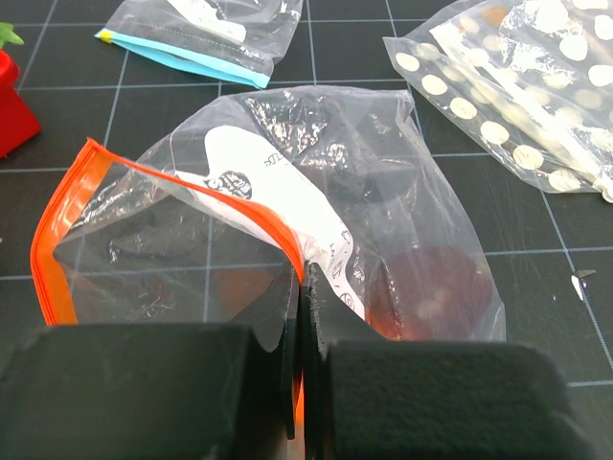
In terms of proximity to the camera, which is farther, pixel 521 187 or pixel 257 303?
pixel 521 187

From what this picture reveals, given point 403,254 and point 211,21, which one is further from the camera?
point 211,21

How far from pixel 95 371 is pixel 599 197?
0.440 metres

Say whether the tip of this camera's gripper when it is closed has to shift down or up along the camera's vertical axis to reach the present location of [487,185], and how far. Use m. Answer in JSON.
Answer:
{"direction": "up", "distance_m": 0.060}

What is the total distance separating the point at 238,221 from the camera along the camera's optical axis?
157 mm

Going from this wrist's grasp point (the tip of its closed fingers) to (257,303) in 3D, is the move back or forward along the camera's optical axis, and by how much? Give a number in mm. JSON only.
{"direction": "back", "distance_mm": 49}

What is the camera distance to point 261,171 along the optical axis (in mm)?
174

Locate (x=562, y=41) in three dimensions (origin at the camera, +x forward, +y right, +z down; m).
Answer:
(0.389, 0.267, -0.197)

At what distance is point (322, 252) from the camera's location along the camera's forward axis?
0.510ft

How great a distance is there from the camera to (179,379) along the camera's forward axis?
1.24 inches

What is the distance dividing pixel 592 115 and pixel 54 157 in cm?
54.8

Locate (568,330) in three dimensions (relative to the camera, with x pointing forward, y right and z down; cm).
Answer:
(29.6, 20.7, 8.0)

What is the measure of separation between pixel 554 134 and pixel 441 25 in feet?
0.589

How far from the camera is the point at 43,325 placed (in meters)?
0.285

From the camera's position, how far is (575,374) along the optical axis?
281 millimetres

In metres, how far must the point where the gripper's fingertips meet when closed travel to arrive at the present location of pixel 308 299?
0.045

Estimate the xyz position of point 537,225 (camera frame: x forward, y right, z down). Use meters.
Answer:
(0.339, 0.209, -0.003)

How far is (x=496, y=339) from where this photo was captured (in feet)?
0.946

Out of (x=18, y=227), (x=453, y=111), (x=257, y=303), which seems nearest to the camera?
(x=257, y=303)

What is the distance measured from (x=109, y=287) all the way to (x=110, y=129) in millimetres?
171

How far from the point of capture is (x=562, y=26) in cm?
38.8

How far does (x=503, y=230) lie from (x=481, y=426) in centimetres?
34.7

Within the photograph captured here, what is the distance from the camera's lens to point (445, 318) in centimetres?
28.8

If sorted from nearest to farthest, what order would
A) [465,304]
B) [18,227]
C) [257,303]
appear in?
[257,303]
[465,304]
[18,227]

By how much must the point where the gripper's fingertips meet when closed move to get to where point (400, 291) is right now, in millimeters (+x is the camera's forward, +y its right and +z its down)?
(142, 75, 30)

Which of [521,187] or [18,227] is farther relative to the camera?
[521,187]
